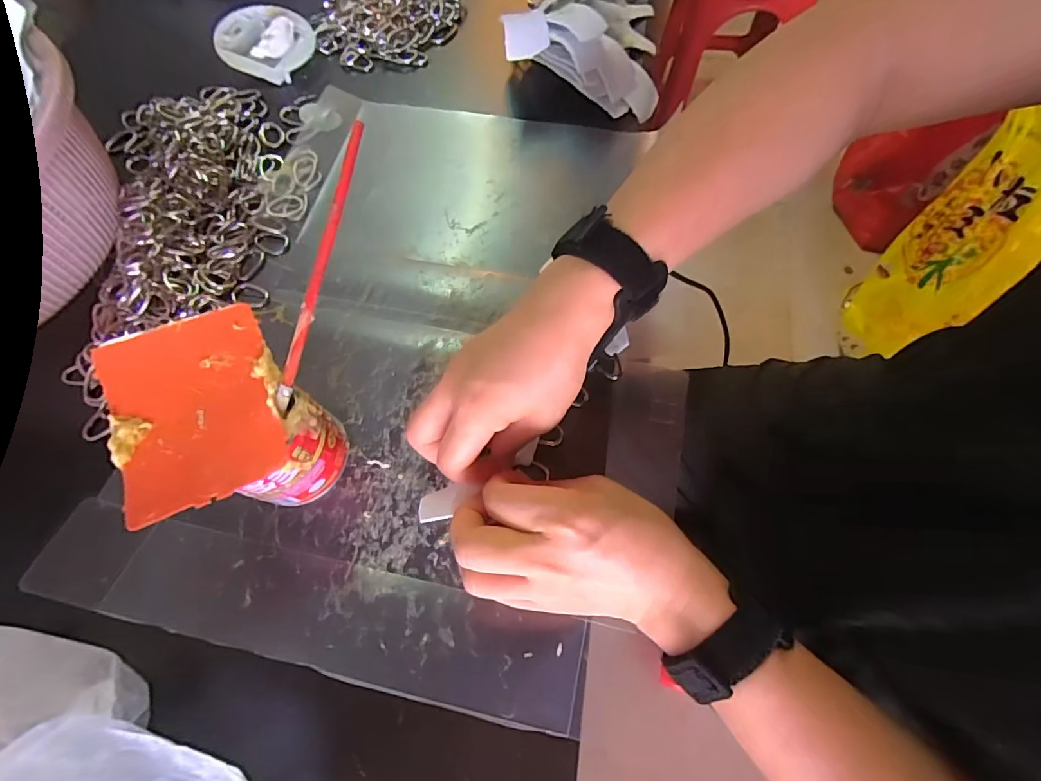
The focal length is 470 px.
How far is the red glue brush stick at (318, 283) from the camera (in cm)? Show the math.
Edge pixels: (358, 119), (280, 410)
Actual size ≈ 16.2 cm
Apparent size = sqrt((358 - 280)^2 + (410 - 119)^2) = 301 px
Depth = focal length * actual size / apparent size = 470 * 16.2 / 301 = 25.3 cm
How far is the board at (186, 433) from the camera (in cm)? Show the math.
Edge pixels: (112, 416), (276, 368)
Actual size ≈ 8.8 cm
Apparent size = sqrt((276 - 112)^2 + (416 - 368)^2) = 171 px
Depth = focal length * actual size / apparent size = 470 * 8.8 / 171 = 24.2 cm
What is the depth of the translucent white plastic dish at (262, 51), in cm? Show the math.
Edge pixels: (213, 45), (316, 45)
Actual size ≈ 9.7 cm
Apparent size = 316 - 213 = 103 px
Depth = focal length * actual size / apparent size = 470 * 9.7 / 103 = 44.3 cm
